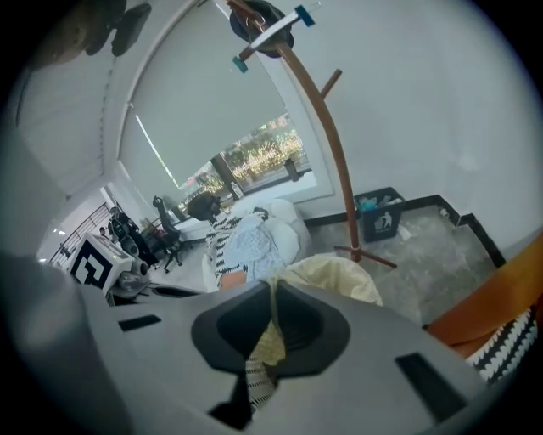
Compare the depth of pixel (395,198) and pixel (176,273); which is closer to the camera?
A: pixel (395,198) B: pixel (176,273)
A: pixel (395,198)

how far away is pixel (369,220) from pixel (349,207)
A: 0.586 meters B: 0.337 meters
B: 0.337 meters

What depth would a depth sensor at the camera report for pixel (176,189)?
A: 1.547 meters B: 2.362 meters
A: 1.547 meters

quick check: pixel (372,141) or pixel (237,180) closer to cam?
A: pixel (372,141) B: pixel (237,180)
A: pixel (372,141)

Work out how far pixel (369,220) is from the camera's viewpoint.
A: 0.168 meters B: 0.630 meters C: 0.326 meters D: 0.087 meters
B: 0.630 meters

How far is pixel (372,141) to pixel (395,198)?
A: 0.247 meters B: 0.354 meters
B: 0.354 meters

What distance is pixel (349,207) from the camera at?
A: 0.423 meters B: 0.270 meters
A: 0.423 meters

